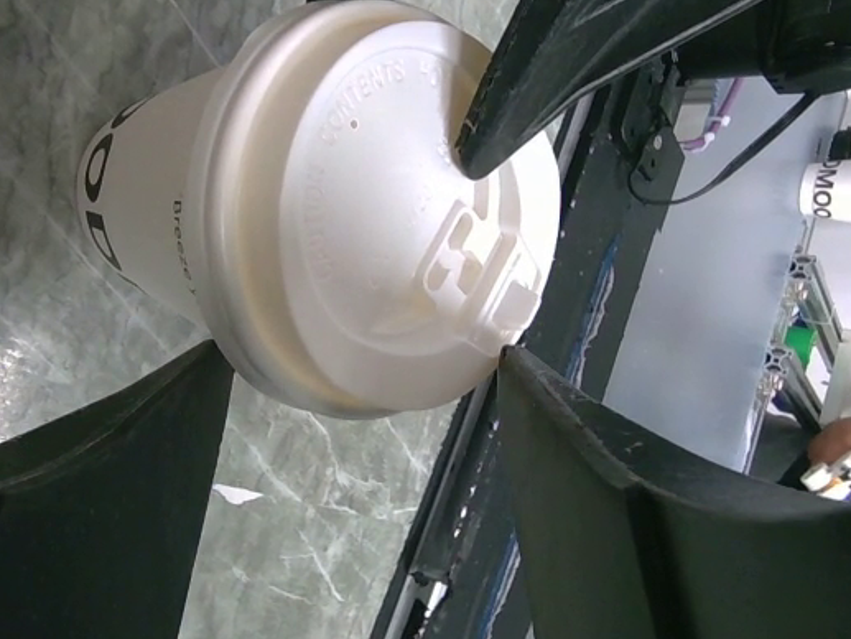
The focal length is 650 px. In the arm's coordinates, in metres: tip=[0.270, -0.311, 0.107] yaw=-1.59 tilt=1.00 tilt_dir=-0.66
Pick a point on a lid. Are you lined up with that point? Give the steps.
Lid: pixel (390, 272)
Spot straight below the gripper: (360, 357)
Error right in the image ≈ -0.012 m (measured parallel to the ground, though from here the point appears right of the landing spot)
Error up in the image ≈ 0.023 m
Image right, in the arm's axes = (cos(yaw), sin(yaw)) = (cos(-1.59), sin(-1.59)) = (-0.019, -1.000)
Image up, in the arm's axes = (-sin(yaw), cos(yaw)) = (1.000, -0.019)
Move = error right * image right + error up * image up = -0.012 * (-0.019, -1.000) + 0.023 * (1.000, -0.019) = (0.023, 0.012) m
New position = tip + move = (0.270, -0.311) + (0.023, 0.012) = (0.293, -0.299) m
Length of the move = sqrt(0.023^2 + 0.012^2) = 0.026 m
Lined up (within 0.02 m)? 0.026 >= 0.02, so no
